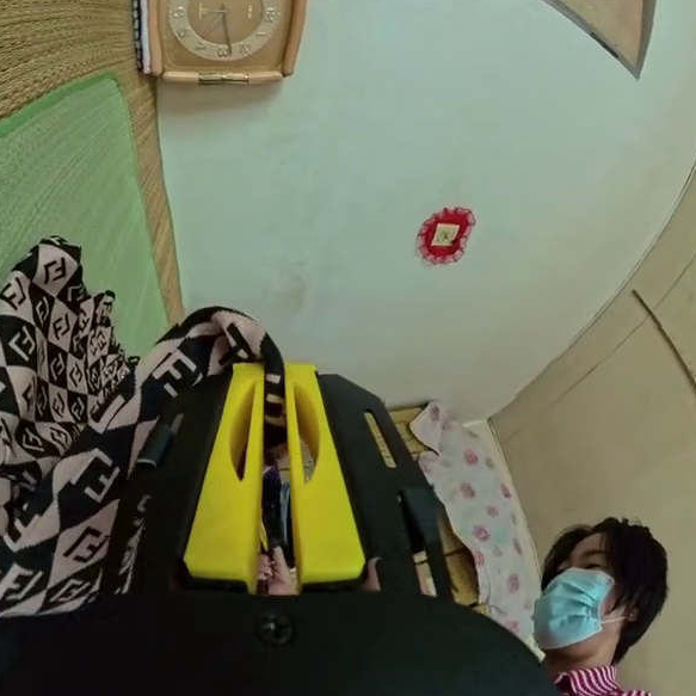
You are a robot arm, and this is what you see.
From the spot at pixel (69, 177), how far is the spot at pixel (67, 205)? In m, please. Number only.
0.044
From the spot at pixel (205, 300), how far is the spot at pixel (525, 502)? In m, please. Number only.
3.073
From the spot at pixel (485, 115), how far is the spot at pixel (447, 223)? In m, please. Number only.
0.469
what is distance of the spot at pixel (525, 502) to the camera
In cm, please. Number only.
269.1
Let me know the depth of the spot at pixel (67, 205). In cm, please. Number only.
31.6
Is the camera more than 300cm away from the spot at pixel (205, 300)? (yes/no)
No
